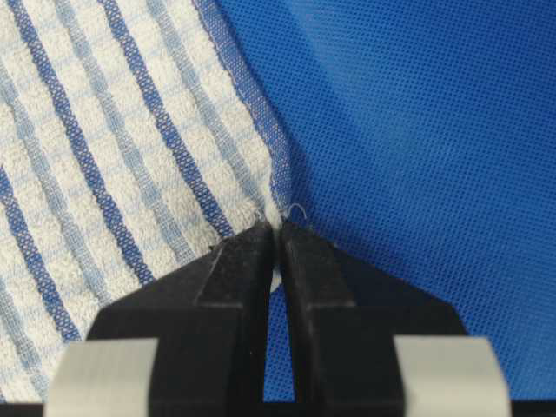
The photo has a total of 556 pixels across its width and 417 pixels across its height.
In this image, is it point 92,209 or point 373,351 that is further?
point 92,209

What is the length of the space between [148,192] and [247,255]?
7.1 cm

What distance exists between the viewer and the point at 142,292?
0.307ft

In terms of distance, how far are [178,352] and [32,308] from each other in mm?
115

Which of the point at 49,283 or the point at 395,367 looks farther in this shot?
the point at 49,283

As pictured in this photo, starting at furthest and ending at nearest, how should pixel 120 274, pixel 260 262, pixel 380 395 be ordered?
pixel 120 274
pixel 260 262
pixel 380 395

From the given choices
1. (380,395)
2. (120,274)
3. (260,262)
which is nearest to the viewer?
(380,395)

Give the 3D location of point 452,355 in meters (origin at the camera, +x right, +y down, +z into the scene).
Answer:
(0.025, 0.019, 0.078)

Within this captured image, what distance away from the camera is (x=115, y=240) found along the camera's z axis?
17.6 cm

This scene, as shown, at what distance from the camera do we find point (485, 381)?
75 millimetres

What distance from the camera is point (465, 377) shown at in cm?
7.7

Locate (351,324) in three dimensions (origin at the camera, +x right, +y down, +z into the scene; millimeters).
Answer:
(11, 16, 83)

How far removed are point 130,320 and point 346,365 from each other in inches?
1.24

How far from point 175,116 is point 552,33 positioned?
0.121 m

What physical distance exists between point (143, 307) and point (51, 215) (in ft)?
0.349

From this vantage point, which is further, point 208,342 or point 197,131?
point 197,131

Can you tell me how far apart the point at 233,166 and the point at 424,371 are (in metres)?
0.112

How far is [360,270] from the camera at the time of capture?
10.8 centimetres

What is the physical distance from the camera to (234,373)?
0.260 ft

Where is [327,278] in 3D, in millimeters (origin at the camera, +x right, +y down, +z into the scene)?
(10, 11, 103)

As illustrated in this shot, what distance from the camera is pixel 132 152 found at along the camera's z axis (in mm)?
180

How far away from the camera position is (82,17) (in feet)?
0.618

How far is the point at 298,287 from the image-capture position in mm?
109
